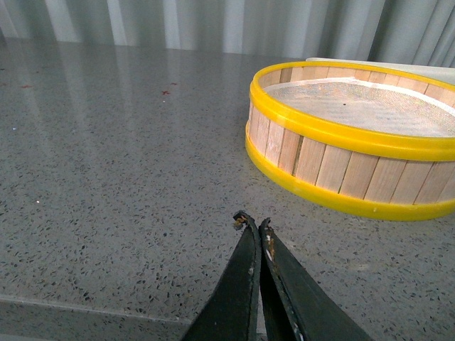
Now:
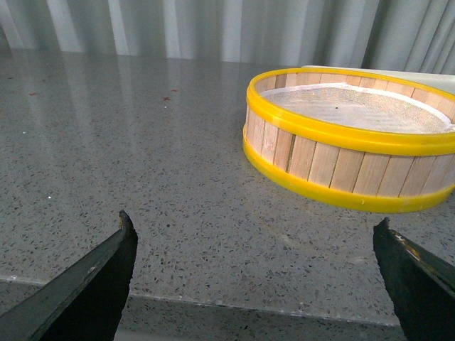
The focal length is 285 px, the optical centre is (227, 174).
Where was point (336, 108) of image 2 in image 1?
[344, 104]
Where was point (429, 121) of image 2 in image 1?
[444, 120]
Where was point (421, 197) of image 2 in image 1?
[437, 204]
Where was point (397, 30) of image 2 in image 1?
[406, 21]
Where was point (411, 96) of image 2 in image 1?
[425, 92]
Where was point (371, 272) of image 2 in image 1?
[385, 289]
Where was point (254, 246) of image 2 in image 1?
hidden
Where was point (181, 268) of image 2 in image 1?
[178, 285]
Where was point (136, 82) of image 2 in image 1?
[134, 75]
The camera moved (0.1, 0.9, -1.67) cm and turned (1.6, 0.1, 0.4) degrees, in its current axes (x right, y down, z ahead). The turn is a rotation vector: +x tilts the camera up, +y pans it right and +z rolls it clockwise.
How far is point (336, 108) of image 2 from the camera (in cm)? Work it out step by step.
Same point in image 1: (344, 104)
Lens distortion: small
Corrected for the turn = (344, 104) rotated by (-1.6, -0.1, -0.4) degrees = (342, 112)
Disparity in x = 342 - 336 = 6 px, too small to triangulate
Depth by eye ~ 36.1 cm
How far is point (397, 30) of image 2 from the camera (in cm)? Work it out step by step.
Same point in image 1: (406, 21)
Lens distortion: small
Corrected for the turn = (406, 21) rotated by (-1.6, -0.1, -0.4) degrees = (402, 30)
Disparity in x = 402 - 397 = 5 px, too small to triangulate
Depth by eye ~ 66.7 cm
